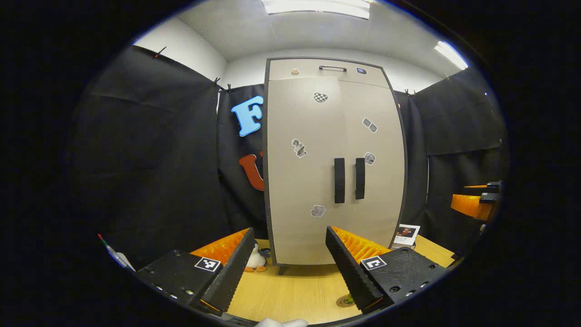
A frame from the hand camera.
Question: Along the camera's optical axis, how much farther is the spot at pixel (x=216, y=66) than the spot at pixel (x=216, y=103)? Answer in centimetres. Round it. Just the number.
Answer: 18

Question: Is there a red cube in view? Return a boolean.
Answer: False

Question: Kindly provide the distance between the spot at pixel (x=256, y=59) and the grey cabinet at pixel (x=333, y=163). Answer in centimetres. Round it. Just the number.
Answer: 181

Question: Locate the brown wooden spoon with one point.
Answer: No brown wooden spoon in view

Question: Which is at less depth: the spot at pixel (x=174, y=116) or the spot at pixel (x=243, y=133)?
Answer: spot at pixel (x=174, y=116)

